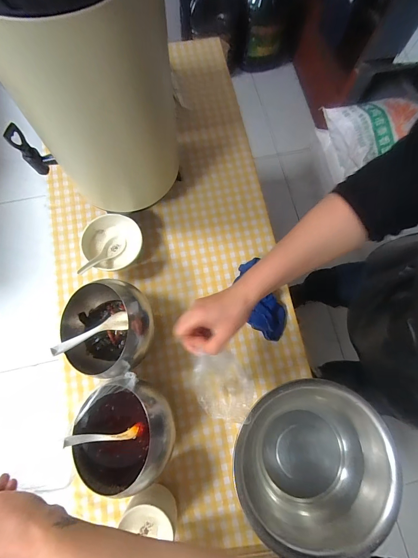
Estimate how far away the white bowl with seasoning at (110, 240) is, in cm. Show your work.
Endpoints: (80, 244), (142, 244)
True size ≈ 13.3 cm
Size in the image = 142 − 80 = 62 px
Focal length ≈ 300 px
Depth = focal length × true size ÷ size in the image = 300 × 13.3 ÷ 62 = 64.4 cm
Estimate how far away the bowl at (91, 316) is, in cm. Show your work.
Endpoints: (106, 279), (106, 379)
True size ≈ 18.9 cm
Size in the image = 379 − 279 = 100 px
Depth = focal length × true size ÷ size in the image = 300 × 18.9 ÷ 100 = 56.7 cm
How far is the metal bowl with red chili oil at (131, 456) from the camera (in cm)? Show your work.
Endpoints: (128, 372), (128, 497)
True size ≈ 21.6 cm
Size in the image = 497 − 372 = 125 px
Depth = focal length × true size ÷ size in the image = 300 × 21.6 ÷ 125 = 51.8 cm
